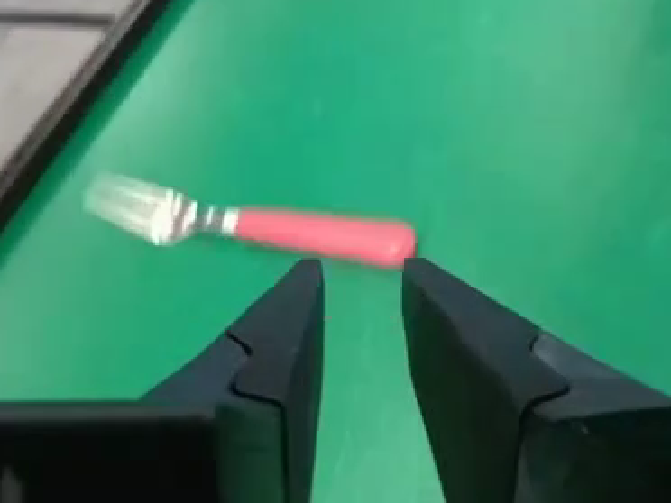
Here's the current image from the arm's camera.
right of the claw: the orange-handled fork located at x=141, y=206? Answer yes or no.
Answer: no
Still short of the orange-handled fork located at x=141, y=206 after the jaws advance 50 centimeters straight ahead? Answer yes or no.
Answer: no
